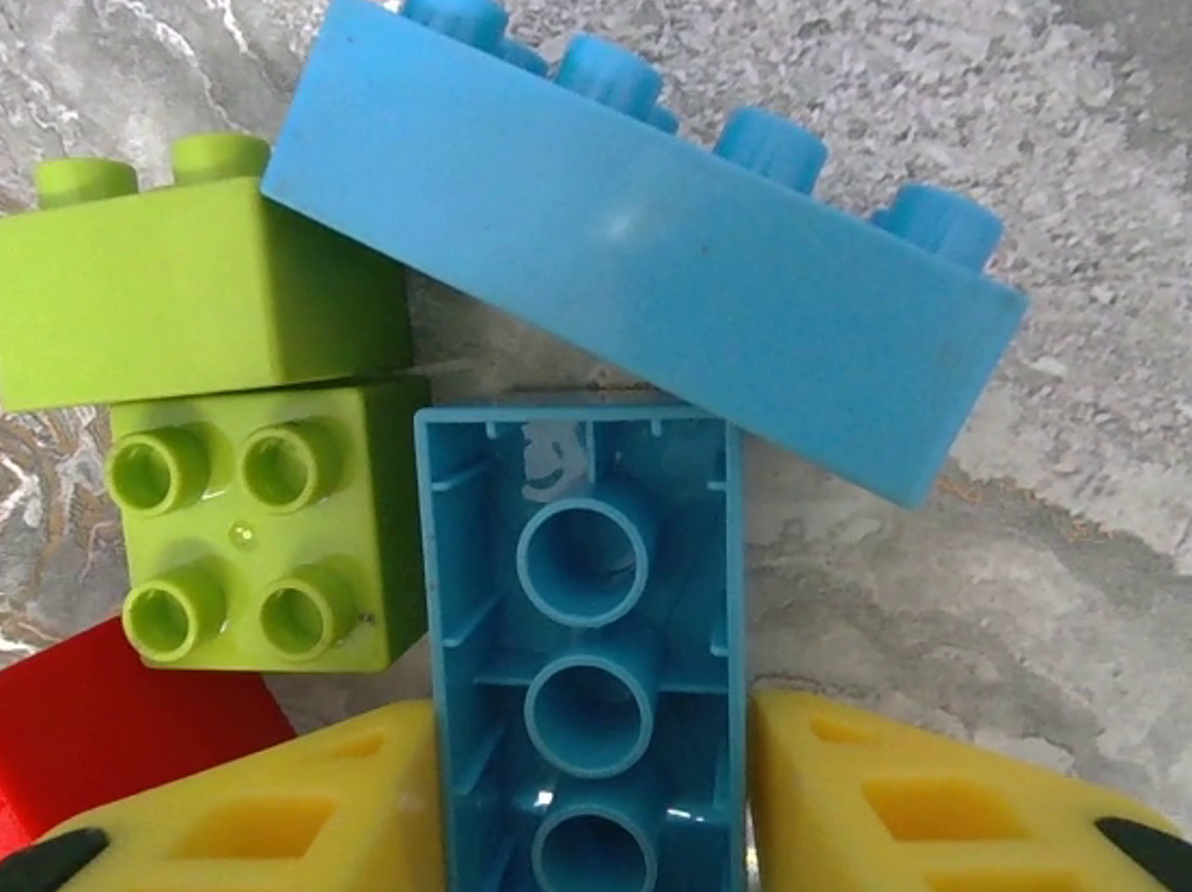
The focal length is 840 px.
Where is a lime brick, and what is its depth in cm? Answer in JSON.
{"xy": [186, 287], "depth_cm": 7.8}
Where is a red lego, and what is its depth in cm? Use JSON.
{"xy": [80, 727], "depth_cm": 9.1}
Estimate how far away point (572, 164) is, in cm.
7.0
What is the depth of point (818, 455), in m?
0.068
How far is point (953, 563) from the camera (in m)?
0.097
